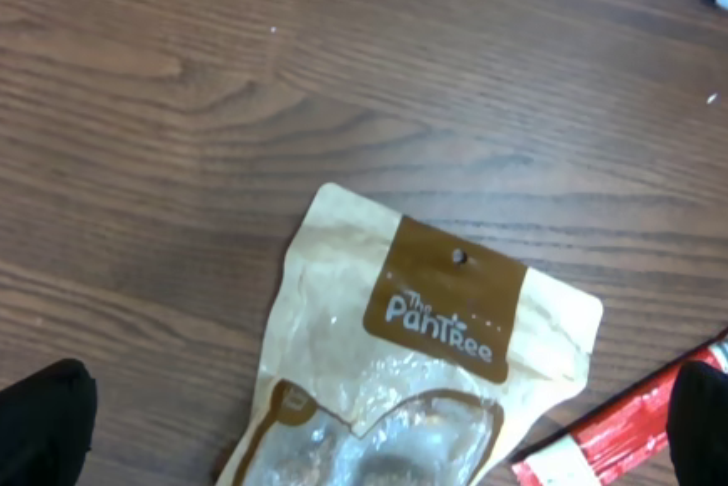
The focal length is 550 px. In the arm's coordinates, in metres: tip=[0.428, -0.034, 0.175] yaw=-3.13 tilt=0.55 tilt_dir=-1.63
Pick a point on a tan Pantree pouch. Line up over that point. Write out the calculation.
Tan Pantree pouch: pixel (427, 347)
Going straight down, the gripper lands at: (357, 303)
Offset right in the image ≈ 0.032 m
Offset up in the image ≈ -0.019 m
Image right, in the arm's axes = (cos(yaw), sin(yaw)) = (cos(-3.13), sin(-3.13)) = (-1.000, -0.012)
Image up, in the arm's axes = (-sin(yaw), cos(yaw)) = (0.012, -1.000)
Move = offset right · image right + offset up · image up = 0.032 · (-1.000, -0.012) + (-0.019) · (0.012, -1.000) = (-0.032, 0.019) m
Target = tip + move = (0.428, -0.034) + (-0.032, 0.019) = (0.396, -0.015) m
Distance to move = √((-0.032)² + 0.019²) = 0.037 m
Already lined up (within 0.02 m)? 0.037 ≥ 0.02, so no
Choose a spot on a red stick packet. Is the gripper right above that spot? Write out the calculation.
Red stick packet: pixel (616, 438)
Going straight down, the gripper lands at: (357, 303)
Offset right in the image ≈ 0.128 m
Offset up in the image ≈ -0.067 m
Image right, in the arm's axes = (cos(yaw), sin(yaw)) = (cos(-3.13), sin(-3.13)) = (-1.000, -0.012)
Image up, in the arm's axes = (-sin(yaw), cos(yaw)) = (0.012, -1.000)
Move = offset right · image right + offset up · image up = 0.128 · (-1.000, -0.012) + (-0.067) · (0.012, -1.000) = (-0.129, 0.065) m
Target = tip + move = (0.428, -0.034) + (-0.129, 0.065) = (0.299, 0.031) m
Distance to move = √((-0.129)² + 0.065²) = 0.144 m
Lined up (within 0.02 m)? 0.144 ≥ 0.02, so no
